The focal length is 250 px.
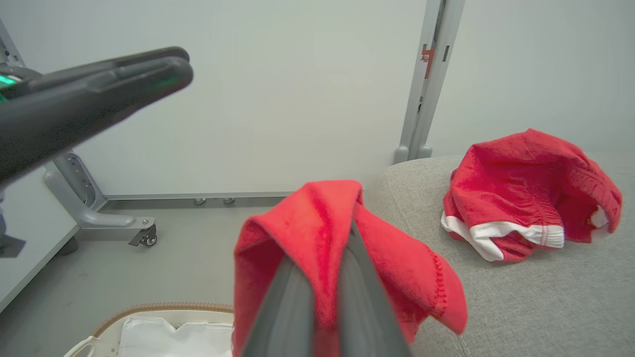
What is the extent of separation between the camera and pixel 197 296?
57.1cm

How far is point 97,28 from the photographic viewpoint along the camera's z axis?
0.506m

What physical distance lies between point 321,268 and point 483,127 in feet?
2.551

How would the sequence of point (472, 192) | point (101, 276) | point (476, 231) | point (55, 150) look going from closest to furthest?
point (55, 150)
point (476, 231)
point (472, 192)
point (101, 276)

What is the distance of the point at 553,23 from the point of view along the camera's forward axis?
0.522m

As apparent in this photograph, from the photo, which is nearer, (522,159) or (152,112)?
(522,159)

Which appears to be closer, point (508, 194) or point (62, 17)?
point (508, 194)

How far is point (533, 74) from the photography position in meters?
0.588

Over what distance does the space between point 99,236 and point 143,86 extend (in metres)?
0.908

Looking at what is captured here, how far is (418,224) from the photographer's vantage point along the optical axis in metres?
0.312

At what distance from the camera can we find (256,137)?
67.0 cm

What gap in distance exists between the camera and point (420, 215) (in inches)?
12.66

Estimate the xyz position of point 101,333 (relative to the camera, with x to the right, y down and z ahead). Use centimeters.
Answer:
(-34.6, 25.0, 36.9)

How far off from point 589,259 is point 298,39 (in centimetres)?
59.0

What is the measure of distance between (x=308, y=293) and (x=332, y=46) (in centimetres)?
59.1

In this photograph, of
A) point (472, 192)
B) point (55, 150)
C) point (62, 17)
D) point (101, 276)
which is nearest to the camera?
point (55, 150)

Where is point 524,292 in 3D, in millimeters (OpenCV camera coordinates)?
(187, 105, 214)

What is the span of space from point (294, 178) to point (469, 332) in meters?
0.592

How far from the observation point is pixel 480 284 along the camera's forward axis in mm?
231

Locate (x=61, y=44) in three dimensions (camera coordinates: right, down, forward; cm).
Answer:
(-58.5, -30.4, 51.8)

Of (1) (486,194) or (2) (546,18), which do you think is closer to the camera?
(1) (486,194)

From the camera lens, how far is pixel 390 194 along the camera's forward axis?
0.380 meters
